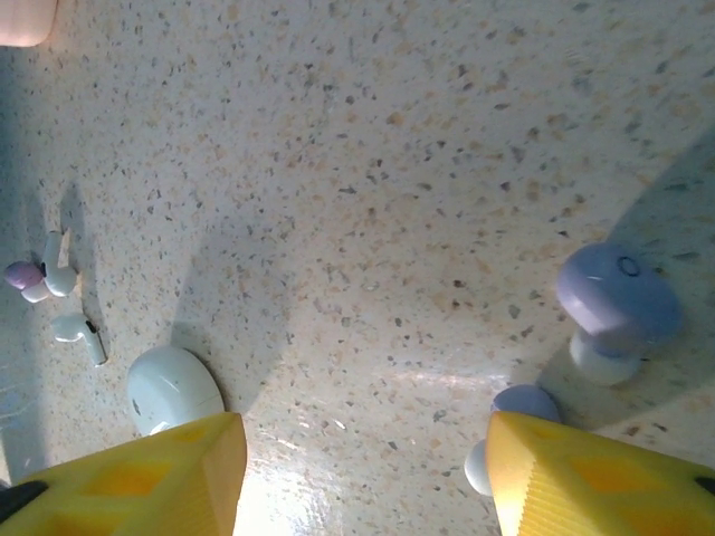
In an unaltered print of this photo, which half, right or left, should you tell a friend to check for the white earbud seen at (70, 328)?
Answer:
left
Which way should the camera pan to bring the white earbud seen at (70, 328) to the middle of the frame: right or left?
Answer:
left
